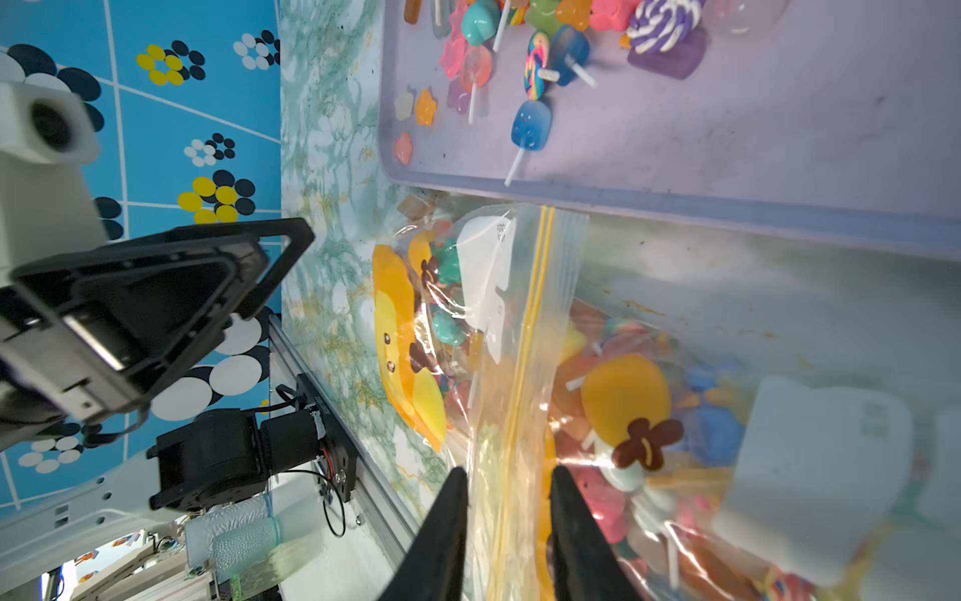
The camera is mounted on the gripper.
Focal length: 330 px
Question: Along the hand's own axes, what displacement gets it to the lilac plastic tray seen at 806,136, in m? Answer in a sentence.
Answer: It needs 0.094 meters to the right, 0.082 meters up and 0.051 meters forward.

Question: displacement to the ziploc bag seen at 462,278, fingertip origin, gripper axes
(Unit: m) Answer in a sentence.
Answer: Travel 0.019 meters to the left, 0.020 meters up and 0.089 meters forward.

